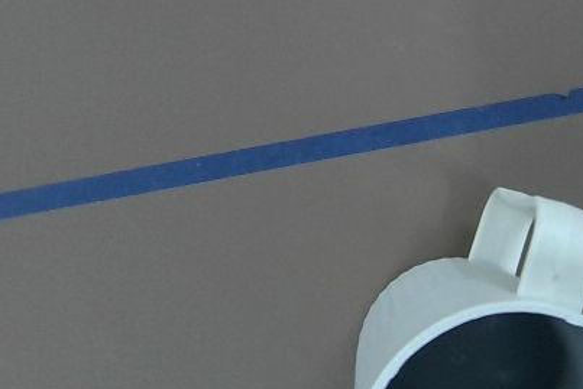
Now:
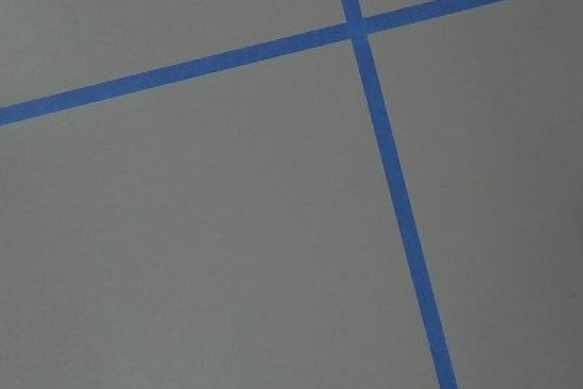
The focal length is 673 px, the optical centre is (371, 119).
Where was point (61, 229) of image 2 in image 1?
out of view
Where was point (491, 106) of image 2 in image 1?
[85, 358]
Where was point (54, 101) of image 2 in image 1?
out of view
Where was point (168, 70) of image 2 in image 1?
out of view
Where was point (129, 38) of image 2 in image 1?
out of view
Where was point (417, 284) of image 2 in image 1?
out of view
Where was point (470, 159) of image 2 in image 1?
out of view
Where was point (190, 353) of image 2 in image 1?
out of view
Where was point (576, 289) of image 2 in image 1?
out of view
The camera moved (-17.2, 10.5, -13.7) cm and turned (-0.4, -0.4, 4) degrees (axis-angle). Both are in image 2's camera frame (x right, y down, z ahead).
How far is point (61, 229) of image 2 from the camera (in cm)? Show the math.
Same point in image 1: out of view, so can't triangulate
Estimated depth ≈ 38.8 cm
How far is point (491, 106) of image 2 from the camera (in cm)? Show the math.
Same point in image 1: (85, 358)
Lens distortion: small
Without the rotation = (85, 358) rotated by (0.4, 0.4, -4) degrees = (108, 371)
Parallax in x = 108 - 491 = -383 px
Pixels from centre = 108 - 371 = -263 px
Depth = (focal length * move right - pixels from centre * move ahead) / parallax = (673 * (-17.2) - (-263) * (-13.7)) / (-383) = (-11575.6 - 3603.1) / (-383) = -15178.7 / (-383) = 39.6 cm
